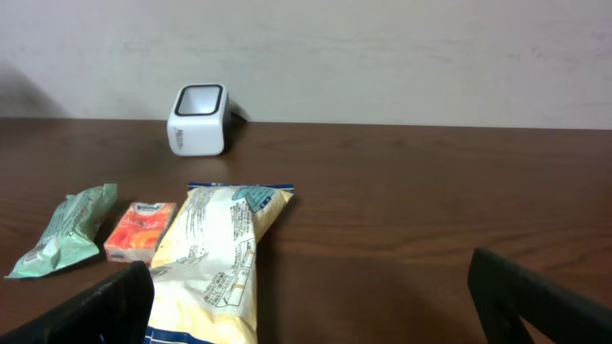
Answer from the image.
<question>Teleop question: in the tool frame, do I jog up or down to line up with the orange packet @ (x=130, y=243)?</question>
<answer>down</answer>
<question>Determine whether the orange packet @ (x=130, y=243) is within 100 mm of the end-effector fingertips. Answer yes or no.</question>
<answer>no</answer>
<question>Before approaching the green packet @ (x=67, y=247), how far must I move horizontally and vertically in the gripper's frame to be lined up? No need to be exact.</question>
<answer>23 cm left, 12 cm down</answer>
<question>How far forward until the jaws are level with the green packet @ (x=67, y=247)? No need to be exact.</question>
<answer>17 cm</answer>
